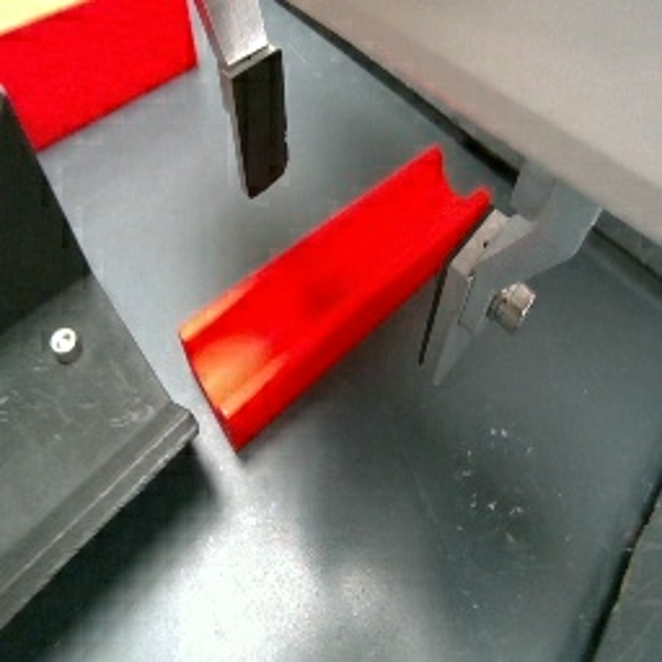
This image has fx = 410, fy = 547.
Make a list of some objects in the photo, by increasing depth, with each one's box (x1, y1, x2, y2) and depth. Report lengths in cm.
black metal bracket: [0, 88, 197, 626], 15.7 cm
red plastic channel block: [181, 147, 489, 450], 17.7 cm
red box: [0, 0, 197, 147], 22.8 cm

